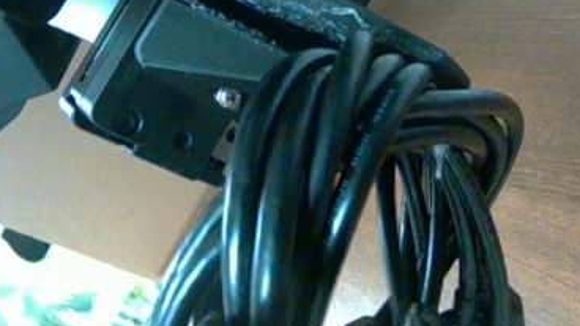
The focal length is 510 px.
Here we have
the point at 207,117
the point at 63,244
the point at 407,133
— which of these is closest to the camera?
the point at 407,133

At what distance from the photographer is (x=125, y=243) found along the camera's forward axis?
0.97 m

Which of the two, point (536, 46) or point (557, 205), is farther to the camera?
point (536, 46)

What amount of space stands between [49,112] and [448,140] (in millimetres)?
890

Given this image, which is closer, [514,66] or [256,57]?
[256,57]

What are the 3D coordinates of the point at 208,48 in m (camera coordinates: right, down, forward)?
(-0.020, -0.029, 0.128)

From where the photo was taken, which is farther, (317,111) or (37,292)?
(37,292)

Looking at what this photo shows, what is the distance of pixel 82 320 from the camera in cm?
248.5

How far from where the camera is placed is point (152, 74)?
13.7 centimetres

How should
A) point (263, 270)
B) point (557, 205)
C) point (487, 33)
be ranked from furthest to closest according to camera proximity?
point (487, 33)
point (557, 205)
point (263, 270)

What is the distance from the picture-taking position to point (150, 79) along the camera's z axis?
144 mm

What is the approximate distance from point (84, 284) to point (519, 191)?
238.5 centimetres

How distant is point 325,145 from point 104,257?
37.46 inches

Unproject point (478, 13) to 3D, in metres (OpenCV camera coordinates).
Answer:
(0.238, -0.189, 0.620)

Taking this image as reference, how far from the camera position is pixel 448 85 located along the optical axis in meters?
0.12

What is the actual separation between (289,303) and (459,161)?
63mm

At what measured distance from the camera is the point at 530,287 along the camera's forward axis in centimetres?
40.5

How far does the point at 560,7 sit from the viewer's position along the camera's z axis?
517 mm

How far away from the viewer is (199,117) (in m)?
0.16

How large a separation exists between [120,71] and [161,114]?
0.75 inches

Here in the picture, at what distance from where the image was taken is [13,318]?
2358 millimetres

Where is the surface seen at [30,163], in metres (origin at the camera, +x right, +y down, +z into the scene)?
(-0.427, -0.001, 0.883)

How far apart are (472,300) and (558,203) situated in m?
0.32
